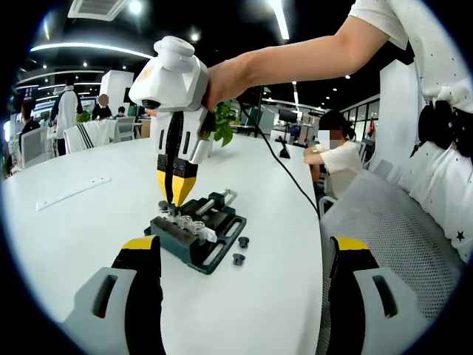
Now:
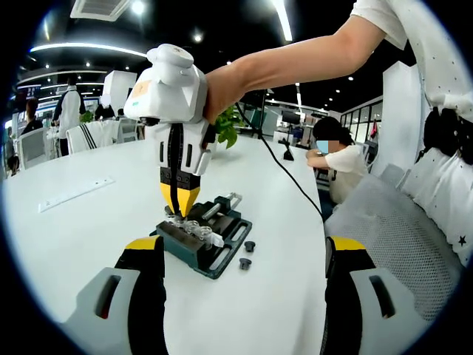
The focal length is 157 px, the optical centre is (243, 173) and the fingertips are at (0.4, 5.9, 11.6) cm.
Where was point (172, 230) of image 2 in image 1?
[166, 225]
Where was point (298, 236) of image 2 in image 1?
[293, 232]
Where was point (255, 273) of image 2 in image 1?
[250, 269]
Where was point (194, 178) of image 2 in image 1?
[190, 166]
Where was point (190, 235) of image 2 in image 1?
[183, 230]
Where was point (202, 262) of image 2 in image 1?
[195, 257]
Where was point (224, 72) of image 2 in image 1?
[224, 65]
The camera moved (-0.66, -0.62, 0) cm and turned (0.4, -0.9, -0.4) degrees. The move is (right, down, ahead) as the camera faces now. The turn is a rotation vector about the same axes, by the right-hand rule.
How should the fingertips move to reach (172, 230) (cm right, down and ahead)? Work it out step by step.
Match in image 1: (166, 225)
Lens distortion: too large to triangulate
Estimated depth ≈ 20.0 cm
Right of the camera ≈ -10.2 cm
Down from the camera ≈ 8.2 cm
From the fingertips = (right, down, depth) - fingertips = (-10.2, 8.2, 20.0) - (0.4, 5.9, 11.6) = (-10.6, 2.3, 8.4) cm
Between the fingers? no
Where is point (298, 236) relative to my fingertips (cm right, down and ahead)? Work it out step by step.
Match in image 1: (293, 232)
Lens distortion: small
Without the rotation = (293, 232) rotated by (-0.4, 0.9, 0.4) degrees = (295, 234)
Parallax in x = 295 - 298 = -3 px, too small to triangulate
Estimated depth ≈ 29.6 cm
Right of the camera ≈ 11.5 cm
Down from the camera ≈ 13.2 cm
From the fingertips = (right, down, depth) - fingertips = (11.5, 13.2, 29.6) - (0.4, 5.9, 11.6) = (11.1, 7.3, 18.0) cm
Between the fingers? no
